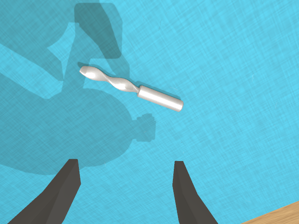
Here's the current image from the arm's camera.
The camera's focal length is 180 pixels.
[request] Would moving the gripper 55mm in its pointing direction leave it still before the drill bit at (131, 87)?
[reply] Yes.
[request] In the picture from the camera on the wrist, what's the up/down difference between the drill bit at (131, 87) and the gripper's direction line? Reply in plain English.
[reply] On the wrist cam picture, the drill bit at (131, 87) is away from where the fingers aim, vertically, by 32mm up.
